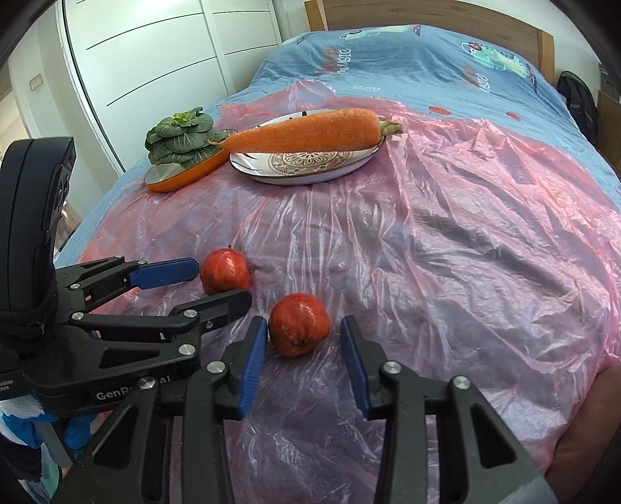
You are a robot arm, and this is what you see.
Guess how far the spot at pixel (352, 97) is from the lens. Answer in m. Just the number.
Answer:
0.322
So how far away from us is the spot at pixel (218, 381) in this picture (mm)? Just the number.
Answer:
69
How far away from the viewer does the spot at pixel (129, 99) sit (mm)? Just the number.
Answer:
575
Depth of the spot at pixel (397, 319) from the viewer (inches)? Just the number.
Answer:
4.5
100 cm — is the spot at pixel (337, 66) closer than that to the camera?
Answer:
Yes
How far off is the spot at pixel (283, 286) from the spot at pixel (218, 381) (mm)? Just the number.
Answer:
86
